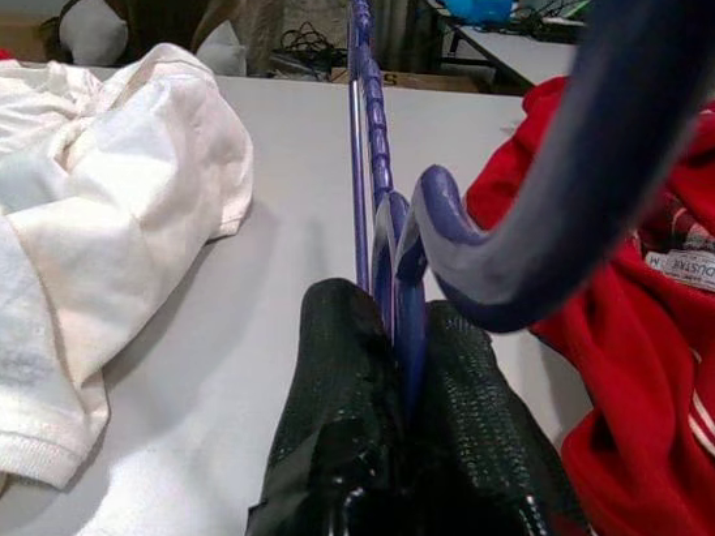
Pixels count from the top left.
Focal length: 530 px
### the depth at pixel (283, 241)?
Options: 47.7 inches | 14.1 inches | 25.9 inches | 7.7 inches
14.1 inches

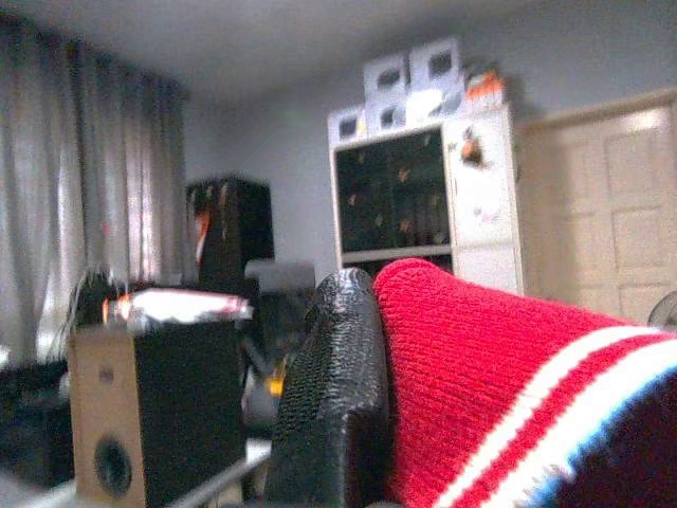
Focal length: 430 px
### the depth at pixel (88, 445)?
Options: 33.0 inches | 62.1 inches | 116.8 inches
33.0 inches

